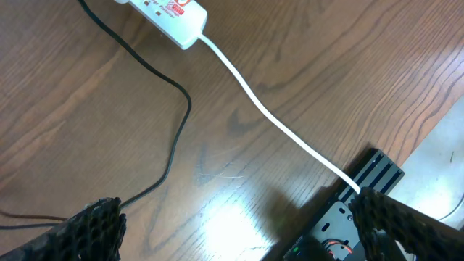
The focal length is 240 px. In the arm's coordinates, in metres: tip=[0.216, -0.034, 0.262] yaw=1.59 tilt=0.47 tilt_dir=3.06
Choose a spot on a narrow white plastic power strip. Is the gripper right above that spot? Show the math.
Narrow white plastic power strip: at (201, 37)
Spot straight below the gripper: (221, 159)
Gap right in the picture: about -0.031 m
Gap up in the picture: about 0.184 m
Picture right, in the arm's axes = (cos(yaw), sin(yaw)) = (cos(1.59), sin(1.59)) = (-0.019, 1.000)
Picture up, in the arm's axes = (-sin(yaw), cos(yaw)) = (-1.000, -0.019)
Move = gap right * picture right + gap up * picture up = -0.031 * (-0.019, 1.000) + 0.184 * (-1.000, -0.019) = (-0.183, -0.034) m
Target = tip + move = (0.216, -0.034) + (-0.183, -0.034) = (0.033, -0.068) m
Length of the move = sqrt((-0.183)^2 + (-0.034)^2) = 0.186 m
Lined up (within 0.02 m)? 0.186 >= 0.02, so no
